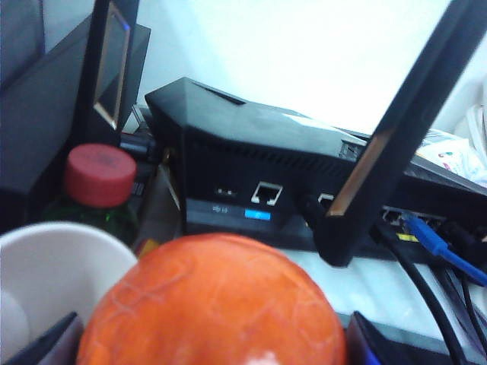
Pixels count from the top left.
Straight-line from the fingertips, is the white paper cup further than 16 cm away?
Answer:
no
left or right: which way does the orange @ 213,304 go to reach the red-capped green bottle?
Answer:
left
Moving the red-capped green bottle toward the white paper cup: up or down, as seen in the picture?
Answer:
down
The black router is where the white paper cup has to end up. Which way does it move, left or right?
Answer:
right
